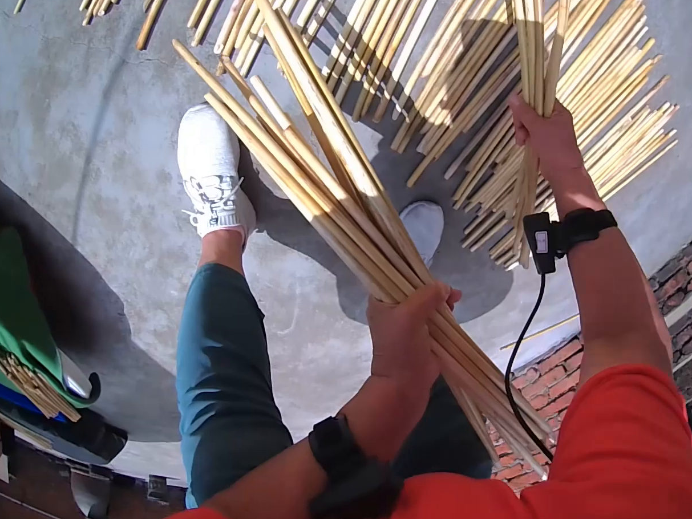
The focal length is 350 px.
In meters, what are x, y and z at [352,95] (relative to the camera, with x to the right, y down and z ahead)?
(0.004, -0.232, 0.461)

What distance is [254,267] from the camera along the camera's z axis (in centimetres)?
72.0

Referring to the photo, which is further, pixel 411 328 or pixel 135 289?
pixel 135 289

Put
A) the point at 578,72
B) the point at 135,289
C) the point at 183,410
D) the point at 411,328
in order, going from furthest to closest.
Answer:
the point at 135,289 > the point at 578,72 > the point at 183,410 > the point at 411,328

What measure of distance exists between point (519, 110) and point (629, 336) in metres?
0.279

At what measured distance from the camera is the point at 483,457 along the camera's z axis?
396mm

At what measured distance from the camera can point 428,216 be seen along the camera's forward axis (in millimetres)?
609

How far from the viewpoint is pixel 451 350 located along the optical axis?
0.304m

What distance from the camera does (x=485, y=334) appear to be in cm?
110.7

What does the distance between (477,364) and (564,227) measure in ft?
0.571

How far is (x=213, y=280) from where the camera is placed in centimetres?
42.9

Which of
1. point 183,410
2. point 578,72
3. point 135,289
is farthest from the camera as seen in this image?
point 135,289

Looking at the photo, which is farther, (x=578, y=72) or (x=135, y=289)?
(x=135, y=289)

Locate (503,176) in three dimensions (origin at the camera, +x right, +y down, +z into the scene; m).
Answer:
(0.295, -0.155, 0.601)

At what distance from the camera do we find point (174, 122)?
46.0 cm

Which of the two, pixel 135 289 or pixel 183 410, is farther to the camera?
pixel 135 289

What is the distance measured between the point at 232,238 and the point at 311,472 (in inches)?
13.67

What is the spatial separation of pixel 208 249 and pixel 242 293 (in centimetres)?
8.2

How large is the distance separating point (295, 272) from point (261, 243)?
0.381ft

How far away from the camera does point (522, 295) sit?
38.83 inches

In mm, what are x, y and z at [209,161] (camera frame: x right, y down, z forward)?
(-200, -136, 465)

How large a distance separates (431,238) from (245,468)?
506 mm

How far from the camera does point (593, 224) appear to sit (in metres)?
0.294
